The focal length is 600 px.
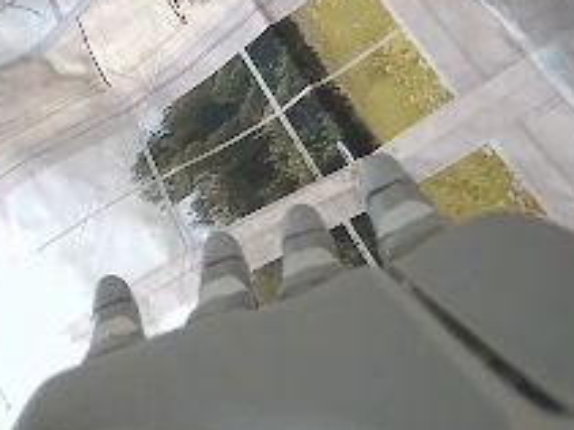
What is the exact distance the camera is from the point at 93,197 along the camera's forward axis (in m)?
0.58

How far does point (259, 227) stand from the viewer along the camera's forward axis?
546 millimetres

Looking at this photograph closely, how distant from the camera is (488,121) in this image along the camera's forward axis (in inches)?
21.79

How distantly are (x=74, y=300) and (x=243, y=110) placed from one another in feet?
0.77

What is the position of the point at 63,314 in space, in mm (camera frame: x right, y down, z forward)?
(-211, 88, 550)

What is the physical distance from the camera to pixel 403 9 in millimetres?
584

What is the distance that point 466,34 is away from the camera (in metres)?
0.57

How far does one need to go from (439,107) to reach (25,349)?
0.43 metres

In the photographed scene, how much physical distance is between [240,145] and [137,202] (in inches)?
4.37

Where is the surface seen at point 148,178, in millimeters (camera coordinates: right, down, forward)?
(-137, -33, 581)

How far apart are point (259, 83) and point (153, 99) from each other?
11.4cm

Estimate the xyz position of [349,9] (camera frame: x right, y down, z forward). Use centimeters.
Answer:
(5.3, -17.9, 59.5)

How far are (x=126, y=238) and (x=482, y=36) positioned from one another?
0.35 m

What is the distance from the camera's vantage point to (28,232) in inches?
22.97

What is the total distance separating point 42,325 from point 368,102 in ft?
1.19

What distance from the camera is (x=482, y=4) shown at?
0.57 m

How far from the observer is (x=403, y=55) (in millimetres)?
578

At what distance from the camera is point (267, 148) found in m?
0.58
